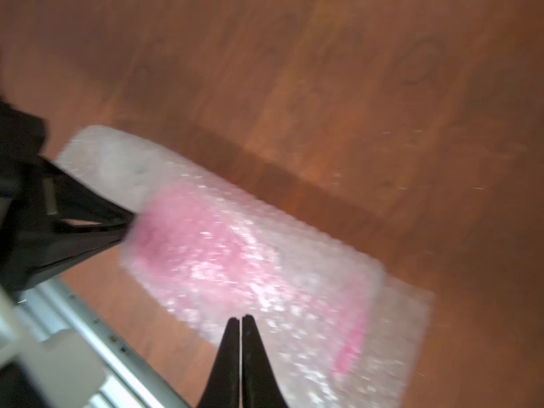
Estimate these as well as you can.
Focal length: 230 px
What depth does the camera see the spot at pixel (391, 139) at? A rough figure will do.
Close to 22 cm.
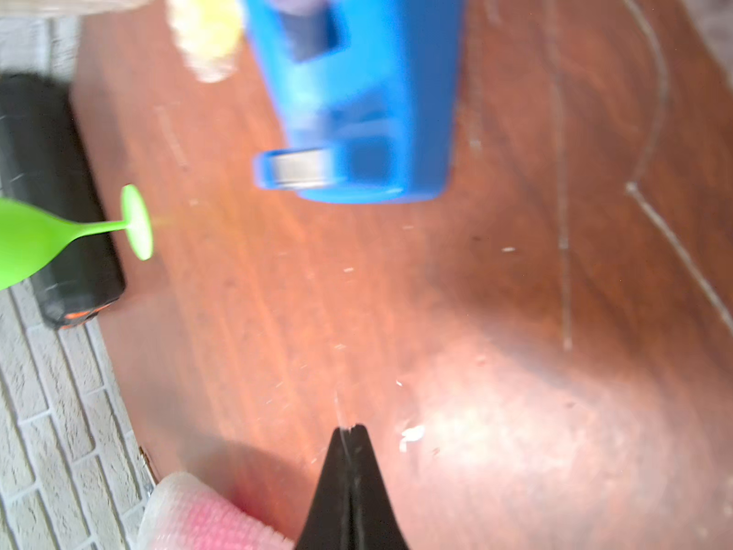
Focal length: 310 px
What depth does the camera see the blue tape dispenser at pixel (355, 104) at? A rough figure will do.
Close to 8 cm.
